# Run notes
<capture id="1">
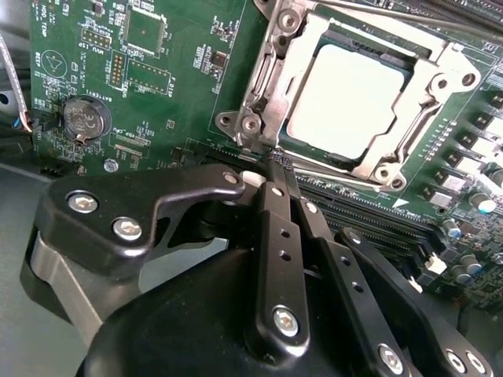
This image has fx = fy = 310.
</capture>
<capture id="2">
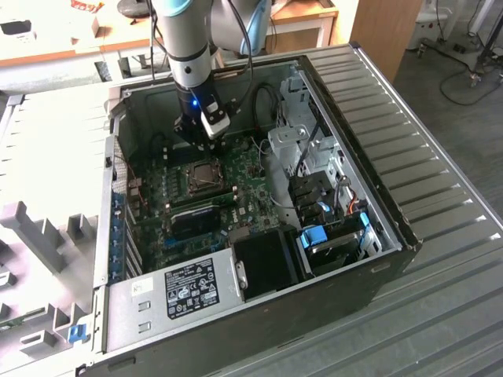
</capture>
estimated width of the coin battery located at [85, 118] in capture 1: 2.4 centimetres
